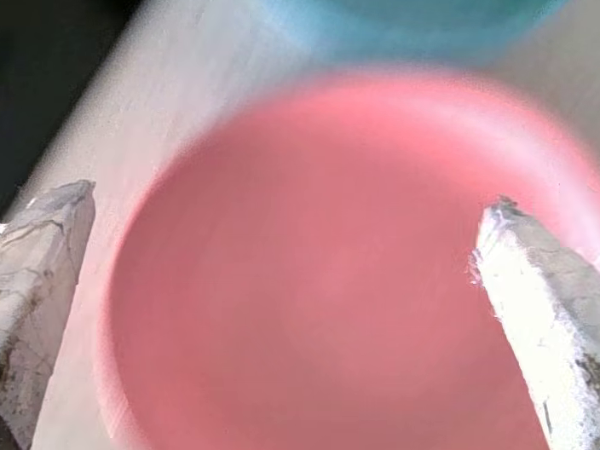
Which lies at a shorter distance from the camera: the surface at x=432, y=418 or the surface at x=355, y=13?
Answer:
surface at x=355, y=13
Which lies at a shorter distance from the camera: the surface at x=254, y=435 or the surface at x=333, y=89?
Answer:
surface at x=333, y=89
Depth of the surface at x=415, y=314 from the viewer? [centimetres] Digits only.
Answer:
23.9
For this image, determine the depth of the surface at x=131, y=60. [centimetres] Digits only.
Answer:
22.4
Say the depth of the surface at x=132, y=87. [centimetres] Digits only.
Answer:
22.7
